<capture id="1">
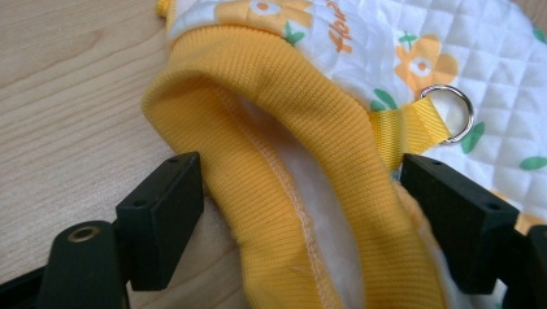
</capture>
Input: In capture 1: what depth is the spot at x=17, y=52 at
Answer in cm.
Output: 11.5
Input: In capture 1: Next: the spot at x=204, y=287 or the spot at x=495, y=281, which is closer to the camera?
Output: spot at x=495, y=281
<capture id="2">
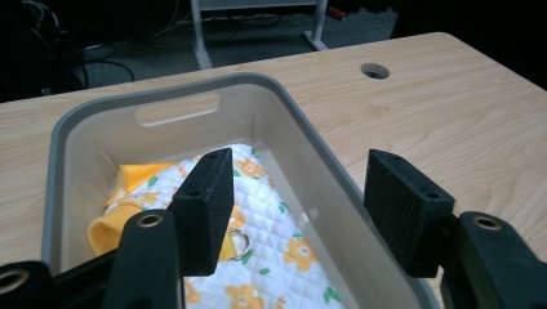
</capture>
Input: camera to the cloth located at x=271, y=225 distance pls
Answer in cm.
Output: 23.4
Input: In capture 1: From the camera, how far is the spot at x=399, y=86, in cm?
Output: 11.9
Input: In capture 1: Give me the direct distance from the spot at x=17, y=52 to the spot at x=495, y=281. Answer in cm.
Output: 17.9
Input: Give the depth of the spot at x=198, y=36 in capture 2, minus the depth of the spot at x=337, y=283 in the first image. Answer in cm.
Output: 139.2
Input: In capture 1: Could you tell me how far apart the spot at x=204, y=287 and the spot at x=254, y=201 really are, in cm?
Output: 3.6
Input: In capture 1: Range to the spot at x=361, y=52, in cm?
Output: 9.4
